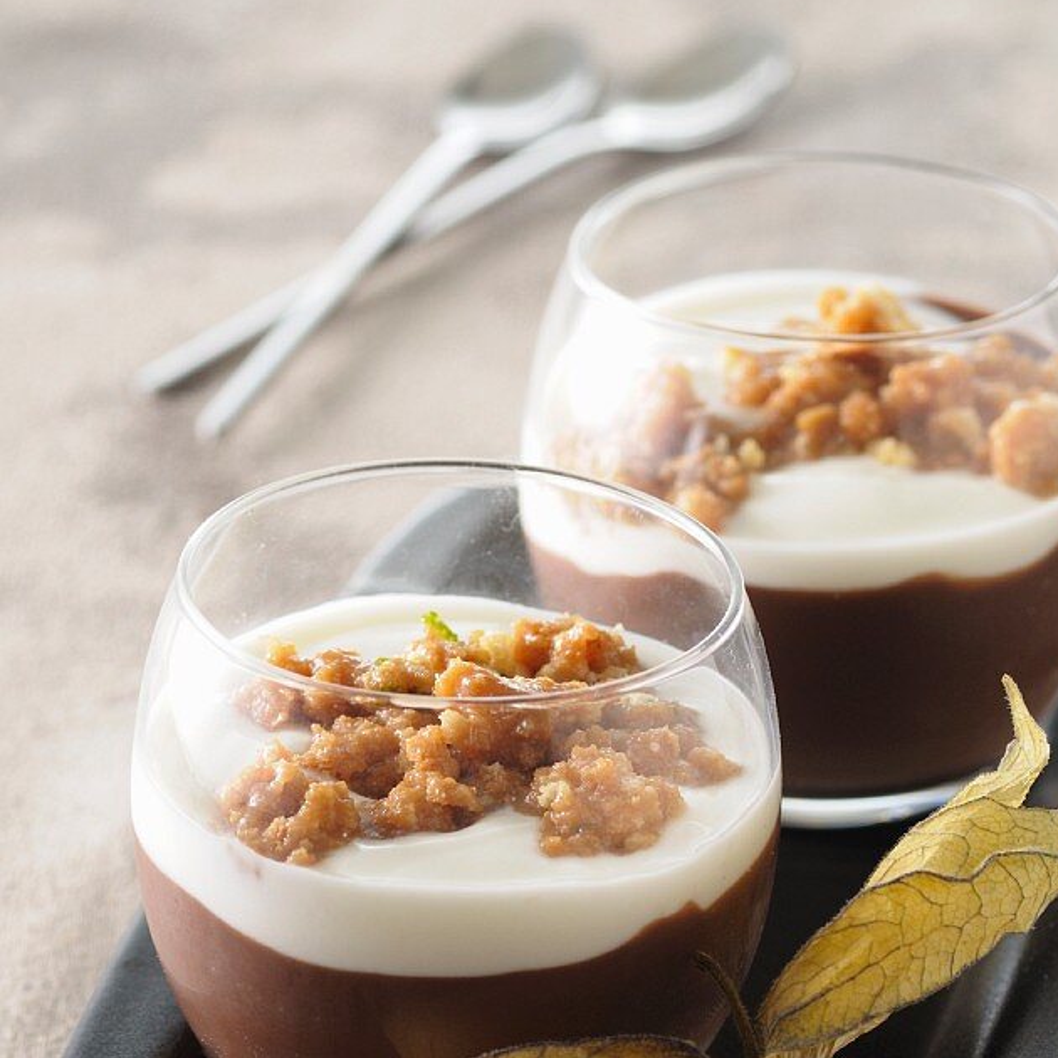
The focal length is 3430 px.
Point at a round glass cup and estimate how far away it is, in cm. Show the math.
Location: (444, 783)
Edges: (162, 956), (748, 607)
Size in pixels = sqrt((748 - 162)**2 + (956 - 607)**2) = 682 px
Real size ~ 7.5 cm
Depth = focal length * real size / size in pixels = 3430 * 7.5 / 682 = 37.7 cm
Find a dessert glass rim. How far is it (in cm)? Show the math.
Location: (477, 469)
Edges: (183, 553), (743, 591)
Size in pixels = sqrt((743 - 183)**2 + (591 - 553)**2) = 561 px
Real size ~ 6.4 cm
Depth = focal length * real size / size in pixels = 3430 * 6.4 / 561 = 39.1 cm
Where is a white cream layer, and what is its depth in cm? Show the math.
Location: (427, 872)
Edges: (133, 795), (748, 867)
Size in pixels = sqrt((748 - 133)**2 + (867 - 795)**2) = 619 px
Real size ~ 6.6 cm
Depth = focal length * real size / size in pixels = 3430 * 6.6 / 619 = 36.6 cm
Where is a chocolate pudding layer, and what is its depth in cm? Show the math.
Location: (425, 1021)
Edges: (192, 1028), (746, 966)
Size in pixels = sqrt((746 - 192)**2 + (1028 - 966)**2) = 557 px
Real size ~ 6.1 cm
Depth = focal length * real size / size in pixels = 3430 * 6.1 / 557 = 37.6 cm
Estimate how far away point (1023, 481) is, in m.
0.451
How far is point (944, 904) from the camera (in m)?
0.377
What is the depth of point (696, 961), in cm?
38.0
